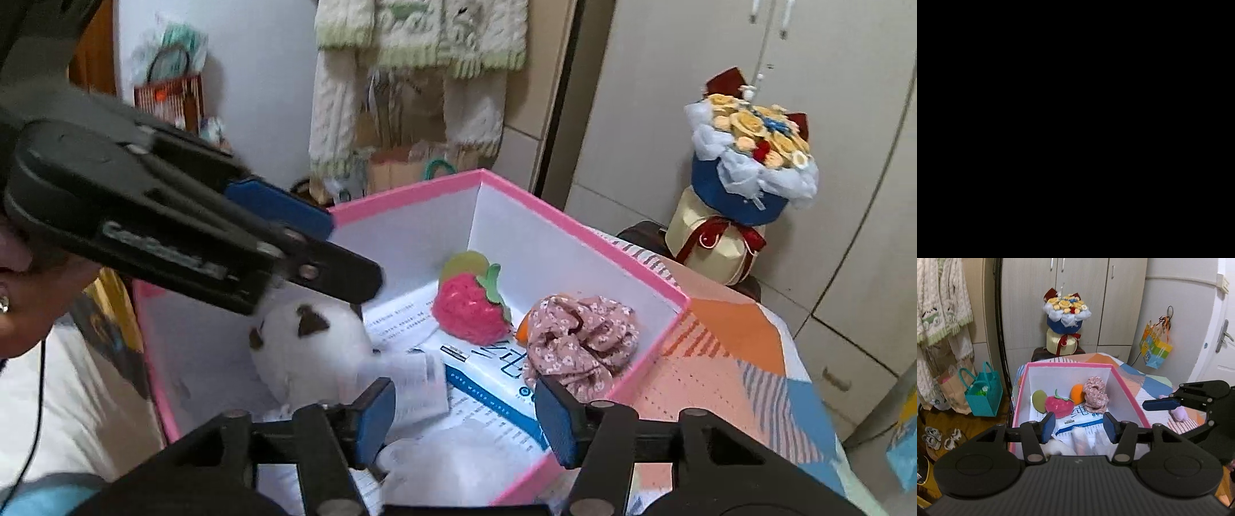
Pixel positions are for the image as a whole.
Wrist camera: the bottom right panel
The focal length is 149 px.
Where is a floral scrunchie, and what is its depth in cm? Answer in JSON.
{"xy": [1095, 397], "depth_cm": 29.7}
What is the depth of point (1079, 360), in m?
0.591
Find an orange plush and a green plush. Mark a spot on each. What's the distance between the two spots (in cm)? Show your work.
Orange plush: at (1077, 393), depth ≈ 34.4 cm
Green plush: at (1039, 401), depth ≈ 33.4 cm
Difference in the image plane ≈ 8.8 cm
Depth difference = 34.4 - 33.4 = 1.0 cm
Total distance = sqrt(difference in the image plane^2 + depth difference^2) = sqrt(8.8^2 + 1.0^2) = 8.9 cm
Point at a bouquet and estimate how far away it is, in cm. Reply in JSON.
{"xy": [1065, 318], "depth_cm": 68.9}
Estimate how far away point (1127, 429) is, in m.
0.091
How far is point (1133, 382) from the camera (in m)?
0.466
